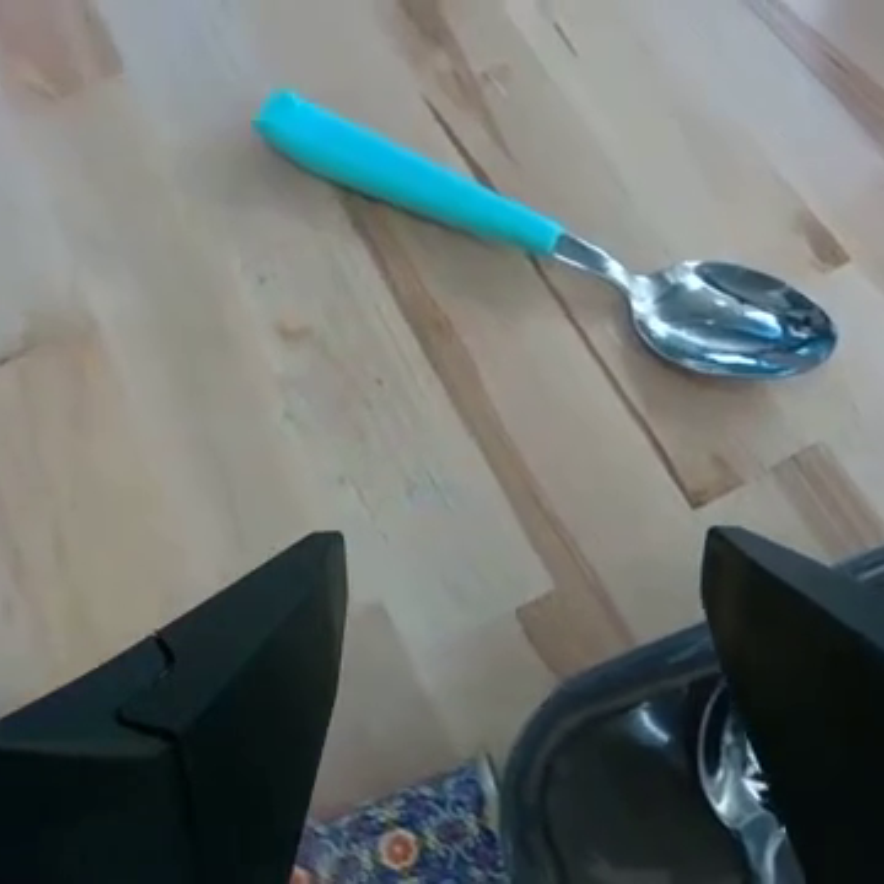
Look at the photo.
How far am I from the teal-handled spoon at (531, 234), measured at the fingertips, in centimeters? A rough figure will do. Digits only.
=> 16
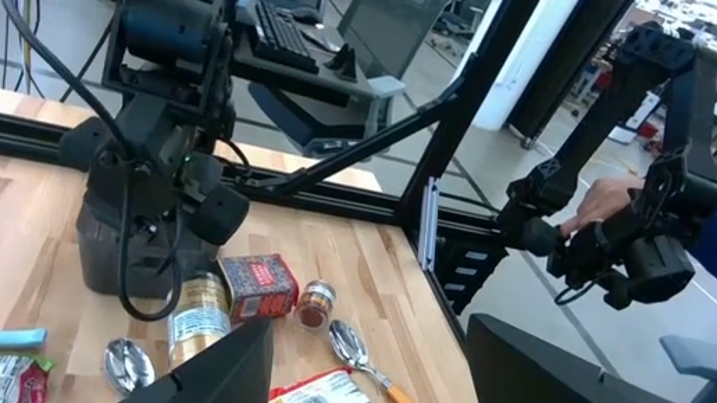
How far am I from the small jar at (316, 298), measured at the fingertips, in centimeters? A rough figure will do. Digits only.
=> 41
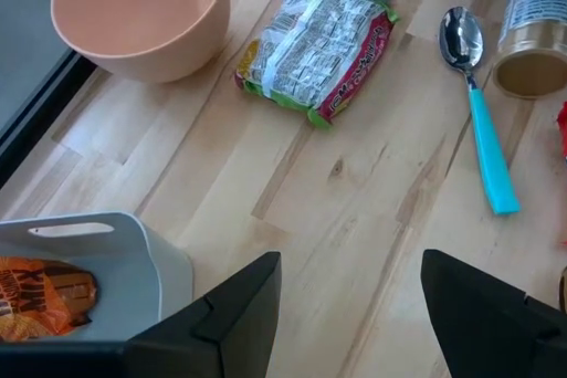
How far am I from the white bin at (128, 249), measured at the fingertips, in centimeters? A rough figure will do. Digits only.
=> 24
